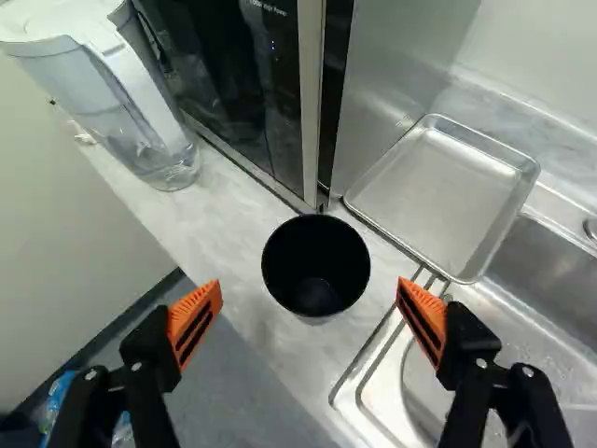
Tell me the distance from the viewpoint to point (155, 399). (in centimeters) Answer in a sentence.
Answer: Seen from the camera, point (155, 399) lies at a depth of 9.1 cm.
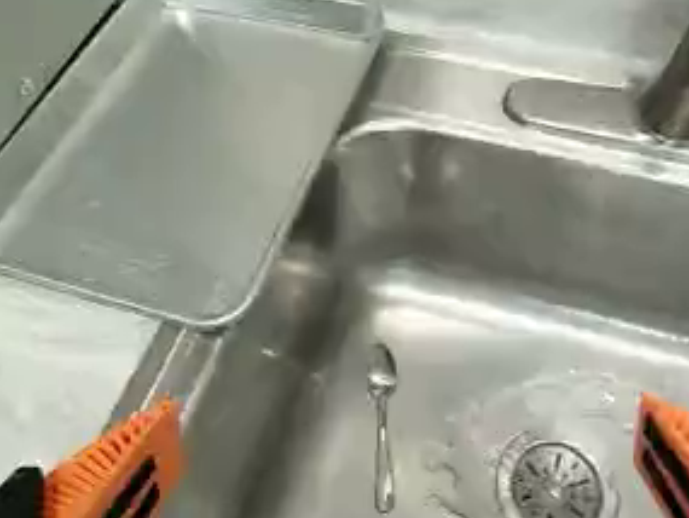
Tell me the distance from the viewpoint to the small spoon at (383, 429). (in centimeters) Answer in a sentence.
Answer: Seen from the camera, the small spoon at (383, 429) lies at a depth of 55.8 cm.
